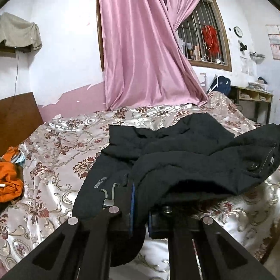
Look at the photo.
Query: Distance of the point at (184, 91) relative to the pink curtain at (141, 53) in meters? Round it. Return JSON.
Result: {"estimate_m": 0.6}
Query: Distance of the point at (86, 101) relative to the point at (145, 85) in meters? Round it. Return JSON.
Result: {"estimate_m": 0.7}
Query: Distance of the point at (92, 59) relative to the point at (92, 95) in meters? Round it. Return JSON.
Result: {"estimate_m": 0.4}
Query: Distance of the point at (69, 118) relative to the point at (204, 223) in meters? Round it. Return JSON.
Result: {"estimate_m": 1.3}
